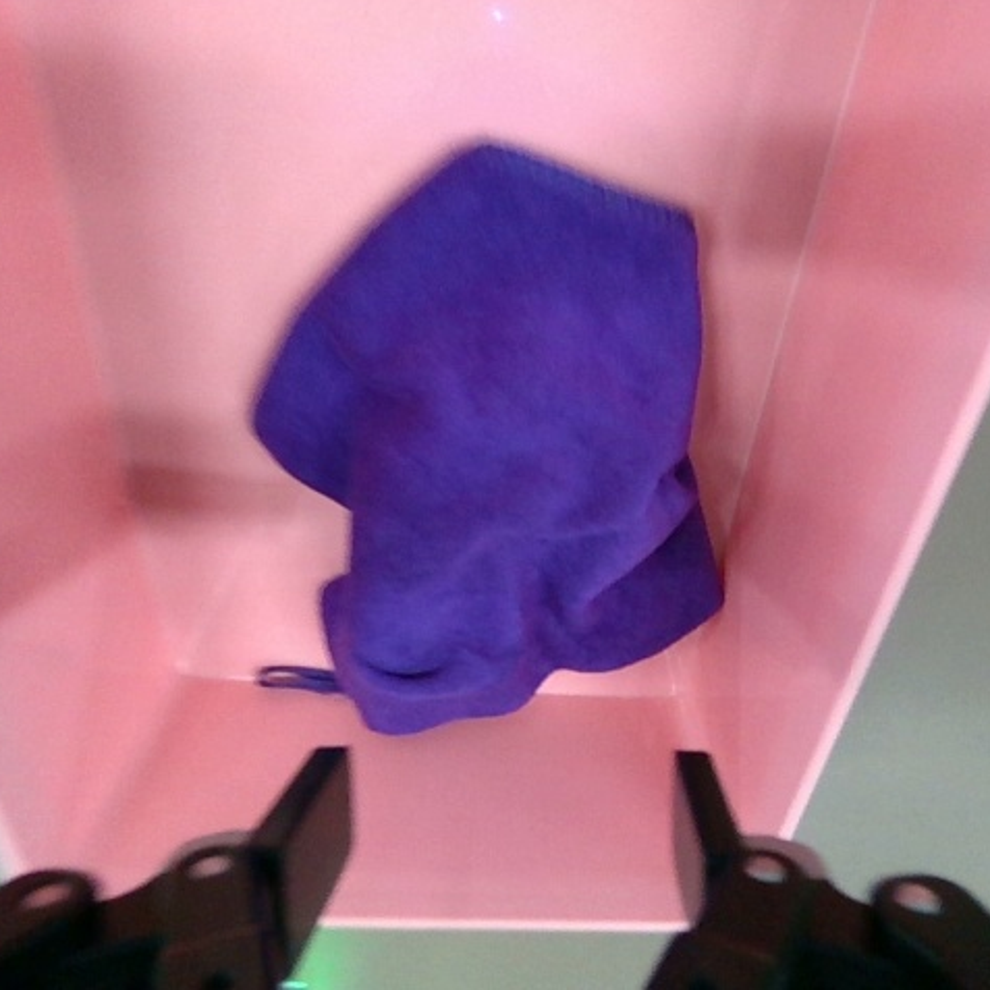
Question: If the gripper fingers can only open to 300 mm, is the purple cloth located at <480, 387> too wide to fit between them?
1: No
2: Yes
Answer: 1: No

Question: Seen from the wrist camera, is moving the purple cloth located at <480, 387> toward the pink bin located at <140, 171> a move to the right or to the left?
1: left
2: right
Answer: 1: left

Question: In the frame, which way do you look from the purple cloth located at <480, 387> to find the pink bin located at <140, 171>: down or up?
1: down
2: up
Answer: 2: up

